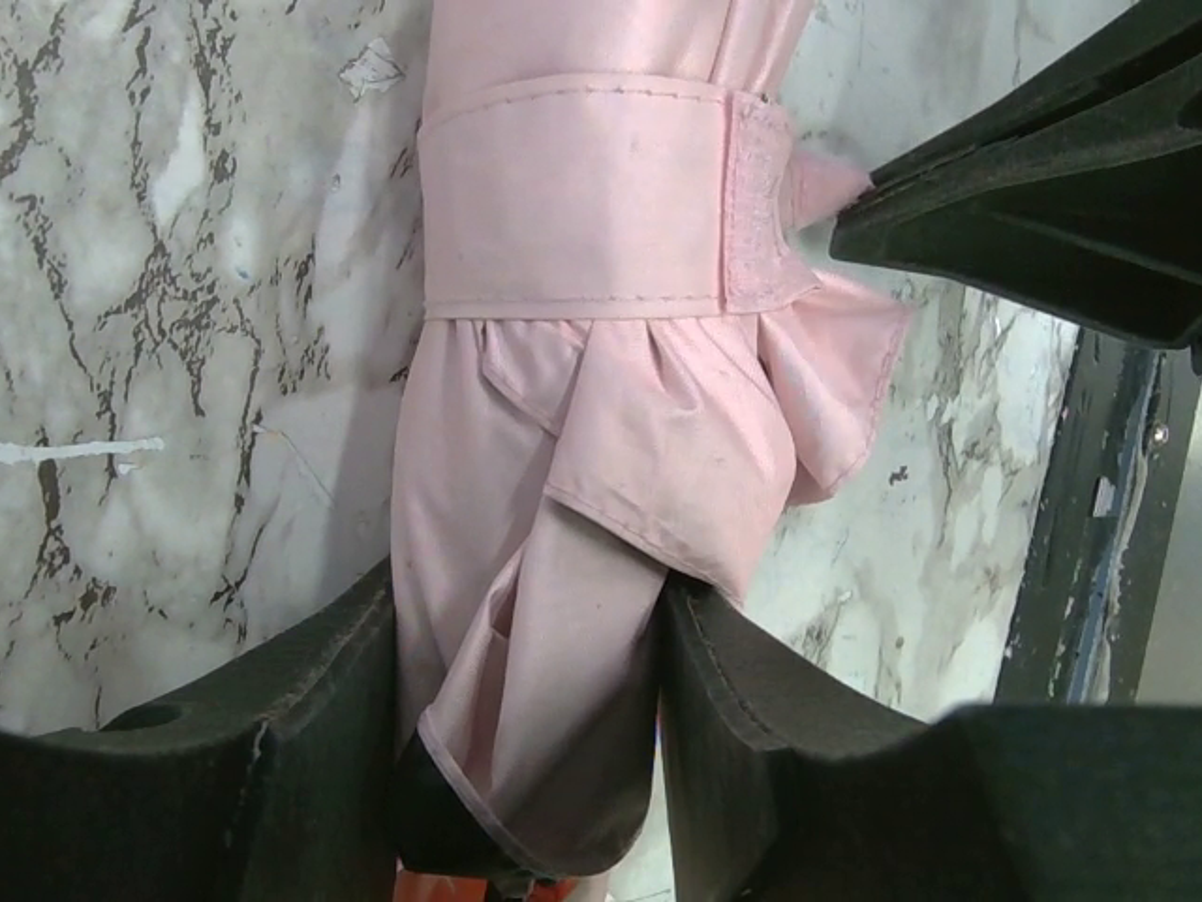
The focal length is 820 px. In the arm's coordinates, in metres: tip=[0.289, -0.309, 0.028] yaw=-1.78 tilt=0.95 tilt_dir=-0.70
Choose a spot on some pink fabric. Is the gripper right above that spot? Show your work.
Pink fabric: pixel (598, 472)
Where the gripper would land: (491, 549)
Offset right in the image: about -0.019 m (measured in the arm's xy plane; from this camera angle, the point appears right of the landing spot)
Offset up in the image: about 0.021 m
Image right, in the arm's axes = (cos(yaw), sin(yaw)) = (cos(-1.78), sin(-1.78)) = (-0.208, -0.978)
Image up, in the arm's axes = (-sin(yaw), cos(yaw)) = (0.978, -0.208)
Move = offset right * image right + offset up * image up = -0.019 * (-0.208, -0.978) + 0.021 * (0.978, -0.208) = (0.024, 0.014) m
Goal = tip + move = (0.289, -0.309) + (0.024, 0.014) = (0.313, -0.295) m
Length of the move = sqrt(0.024^2 + 0.014^2) = 0.028 m
Lined up (within 0.02 m)? 0.028 >= 0.02, so no
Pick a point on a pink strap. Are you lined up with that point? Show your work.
Pink strap: pixel (598, 198)
Where the gripper would land: (491, 549)
Offset right in the image: about -0.018 m (measured in the arm's xy plane; from this camera angle, the point appears right of the landing spot)
Offset up in the image: about 0.053 m
Image right, in the arm's axes = (cos(yaw), sin(yaw)) = (cos(-1.78), sin(-1.78)) = (-0.208, -0.978)
Image up, in the arm's axes = (-sin(yaw), cos(yaw)) = (0.978, -0.208)
Move = offset right * image right + offset up * image up = -0.018 * (-0.208, -0.978) + 0.053 * (0.978, -0.208) = (0.056, 0.007) m
Goal = tip + move = (0.289, -0.309) + (0.056, 0.007) = (0.345, -0.302) m
Length of the move = sqrt(0.056^2 + 0.007^2) = 0.056 m
Lined up (within 0.02 m)? 0.056 >= 0.02, so no
